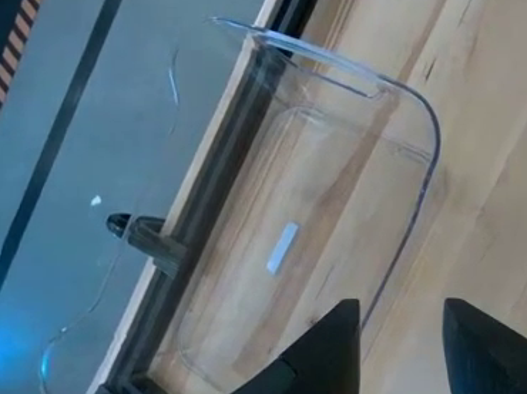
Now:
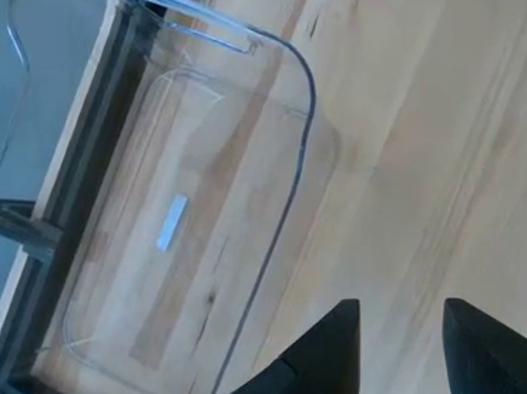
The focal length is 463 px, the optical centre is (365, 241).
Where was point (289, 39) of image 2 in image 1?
[407, 81]
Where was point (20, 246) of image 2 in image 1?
[150, 259]
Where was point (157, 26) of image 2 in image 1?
[284, 66]
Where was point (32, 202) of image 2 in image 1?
[162, 220]
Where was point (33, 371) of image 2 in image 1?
[148, 373]
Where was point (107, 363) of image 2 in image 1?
[212, 373]
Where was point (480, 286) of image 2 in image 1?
out of view
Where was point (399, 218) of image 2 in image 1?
[504, 260]
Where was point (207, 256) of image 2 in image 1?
[312, 282]
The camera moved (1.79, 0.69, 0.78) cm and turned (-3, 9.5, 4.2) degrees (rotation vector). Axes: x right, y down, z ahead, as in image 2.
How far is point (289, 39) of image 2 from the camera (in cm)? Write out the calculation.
Same point in image 1: (407, 81)
Lens distortion: small
With the camera's turn undone = (407, 81) rotated by (3, -9.5, -4.2) degrees = (317, 53)
Parallax in x = 317 - 289 = 28 px
Pixels from centre = 317 - 365 = -48 px
Depth = (focal length * move right - pixels from centre * move ahead) / parallax = (463 * 1.79 - (-48) * 0.78) / 28 = (828.77 - (-37.44)) / 28 = 866.21 / 28 = 30.9 cm
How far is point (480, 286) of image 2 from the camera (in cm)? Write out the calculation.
Same point in image 1: out of view, so can't triangulate
Estimated depth ~ 29.6 cm
